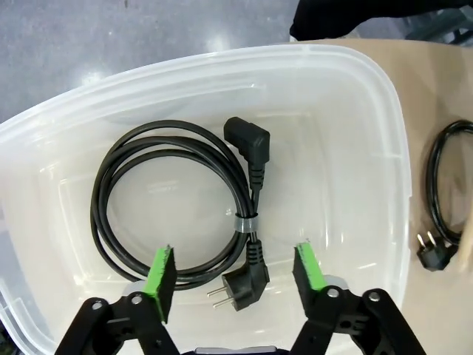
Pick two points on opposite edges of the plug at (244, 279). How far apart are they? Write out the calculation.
True span ≈ 3.4 cm
Opposite edges: (232, 270), (262, 293)
Span in the image = √((262 − 232)² + (293 − 270)²) = 38 px
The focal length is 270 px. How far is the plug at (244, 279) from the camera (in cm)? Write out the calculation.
Depth = focal length × true span / span in the image = 270 × 3.4 / 38 = 24.2 cm
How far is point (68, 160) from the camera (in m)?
0.232
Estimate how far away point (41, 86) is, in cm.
106.6
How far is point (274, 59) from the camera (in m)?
0.130
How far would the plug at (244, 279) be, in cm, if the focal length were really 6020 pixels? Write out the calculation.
Depth = focal length × true span / span in the image = 6020 × 3.4 / 38 = 538.6 cm
